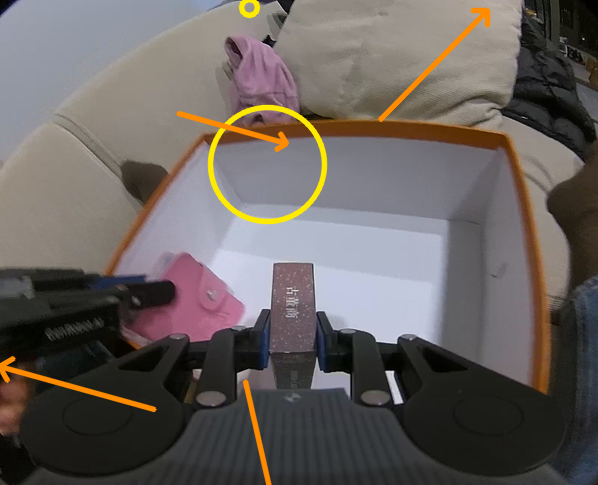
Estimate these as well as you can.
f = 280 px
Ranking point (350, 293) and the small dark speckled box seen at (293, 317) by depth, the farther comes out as point (350, 293).
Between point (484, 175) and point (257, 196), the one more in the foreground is point (484, 175).
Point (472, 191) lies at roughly 23.9 cm from the camera.
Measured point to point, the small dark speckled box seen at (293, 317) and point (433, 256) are 19.8 cm apart.
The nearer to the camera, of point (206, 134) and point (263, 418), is point (263, 418).
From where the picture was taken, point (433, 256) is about 25.9 cm away.
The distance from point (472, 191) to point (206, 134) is 30.1 cm.
